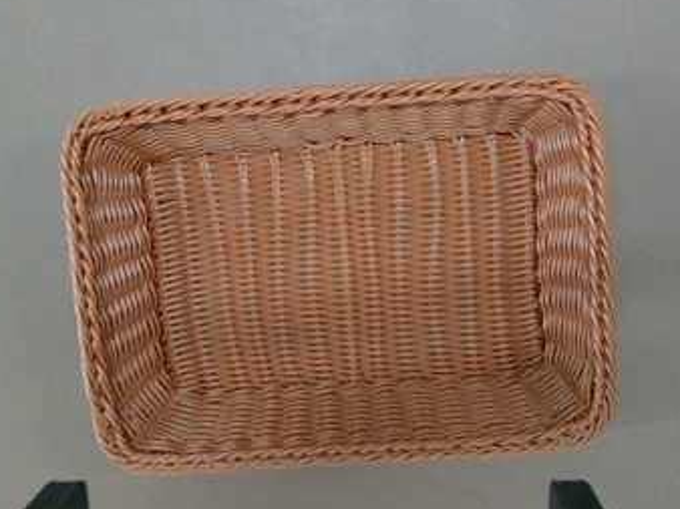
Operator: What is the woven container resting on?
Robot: It is resting on a plain grey surface.
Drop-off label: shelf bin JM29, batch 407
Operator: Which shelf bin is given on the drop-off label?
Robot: Shelf bin JM29
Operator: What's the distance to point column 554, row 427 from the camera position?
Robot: about 510 millimeters
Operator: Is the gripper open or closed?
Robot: The gripper is open, with its two fingers wide apart.
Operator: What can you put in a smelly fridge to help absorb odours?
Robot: An open box of baking soda
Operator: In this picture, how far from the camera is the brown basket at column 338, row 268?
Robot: about 555 millimeters
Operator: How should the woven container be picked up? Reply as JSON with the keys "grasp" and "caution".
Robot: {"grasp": "pinch the braided rim from above", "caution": "grip gently so the weave is not crushed"}
